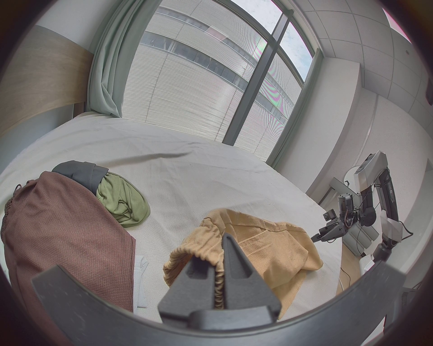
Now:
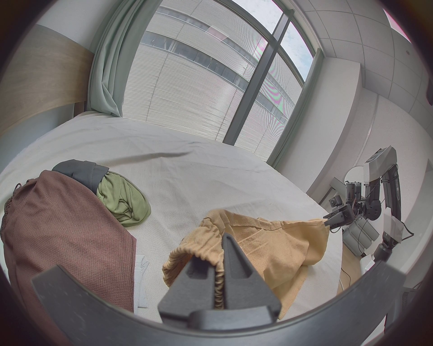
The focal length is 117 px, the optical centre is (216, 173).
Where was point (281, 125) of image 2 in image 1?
[281, 125]
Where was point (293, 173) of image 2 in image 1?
[293, 173]
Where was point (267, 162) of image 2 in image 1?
[266, 162]
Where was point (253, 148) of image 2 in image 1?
[252, 148]
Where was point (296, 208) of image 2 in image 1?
[295, 208]
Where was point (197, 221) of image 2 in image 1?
[196, 222]
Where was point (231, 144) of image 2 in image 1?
[230, 144]
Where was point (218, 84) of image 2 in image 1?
[217, 84]
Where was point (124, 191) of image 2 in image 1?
[123, 192]
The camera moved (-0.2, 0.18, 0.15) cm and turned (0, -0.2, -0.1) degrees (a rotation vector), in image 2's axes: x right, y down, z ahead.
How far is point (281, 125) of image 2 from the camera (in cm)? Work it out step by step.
Same point in image 1: (281, 125)
Lens distortion: too large to triangulate
Depth by eye ≈ 175.7 cm
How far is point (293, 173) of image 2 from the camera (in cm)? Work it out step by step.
Same point in image 1: (293, 173)
Lens distortion: too large to triangulate
Depth by eye ≈ 179.2 cm
